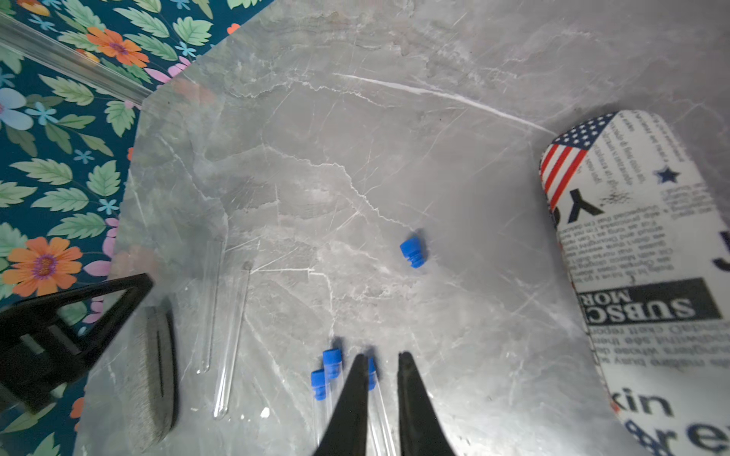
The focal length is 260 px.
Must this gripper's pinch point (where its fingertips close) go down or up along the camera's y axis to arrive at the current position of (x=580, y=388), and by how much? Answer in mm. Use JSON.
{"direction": "down", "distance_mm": 39}

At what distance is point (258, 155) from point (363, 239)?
0.203m

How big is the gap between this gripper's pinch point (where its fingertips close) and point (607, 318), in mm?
115

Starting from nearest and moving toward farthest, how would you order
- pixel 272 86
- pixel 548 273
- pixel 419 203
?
pixel 548 273 < pixel 419 203 < pixel 272 86

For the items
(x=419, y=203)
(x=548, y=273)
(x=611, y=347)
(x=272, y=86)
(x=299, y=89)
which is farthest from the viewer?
(x=272, y=86)

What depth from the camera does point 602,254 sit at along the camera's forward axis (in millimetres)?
128

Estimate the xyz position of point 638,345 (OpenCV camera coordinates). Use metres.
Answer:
(0.119, 0.053, 0.115)

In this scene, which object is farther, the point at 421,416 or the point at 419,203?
the point at 419,203

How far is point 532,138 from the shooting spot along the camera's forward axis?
0.183 m

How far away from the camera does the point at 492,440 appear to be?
0.163 m

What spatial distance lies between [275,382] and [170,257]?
28.8 centimetres

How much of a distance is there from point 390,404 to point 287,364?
0.114 metres

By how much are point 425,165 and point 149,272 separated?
488 millimetres

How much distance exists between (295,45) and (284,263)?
0.895 feet

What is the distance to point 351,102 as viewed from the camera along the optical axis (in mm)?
275

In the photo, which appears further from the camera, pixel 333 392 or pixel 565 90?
pixel 333 392

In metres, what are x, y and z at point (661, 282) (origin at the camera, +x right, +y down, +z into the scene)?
(0.127, 0.025, 0.113)

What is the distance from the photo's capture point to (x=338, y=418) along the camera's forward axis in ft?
0.211

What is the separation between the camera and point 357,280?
23.1 cm

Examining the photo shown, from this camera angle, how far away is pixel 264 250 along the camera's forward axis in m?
0.300

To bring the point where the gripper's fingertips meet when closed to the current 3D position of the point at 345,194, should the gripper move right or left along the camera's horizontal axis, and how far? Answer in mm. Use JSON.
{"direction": "left", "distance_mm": 31}

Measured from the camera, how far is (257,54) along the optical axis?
387mm

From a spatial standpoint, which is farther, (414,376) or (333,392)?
(333,392)

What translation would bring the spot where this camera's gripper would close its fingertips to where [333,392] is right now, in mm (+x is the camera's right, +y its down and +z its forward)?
(-38, 88, 127)

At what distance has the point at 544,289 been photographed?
0.164 meters

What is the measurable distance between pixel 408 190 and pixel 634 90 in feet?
0.515

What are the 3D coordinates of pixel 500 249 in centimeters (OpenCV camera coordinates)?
(8.7, 1.8, 18.0)
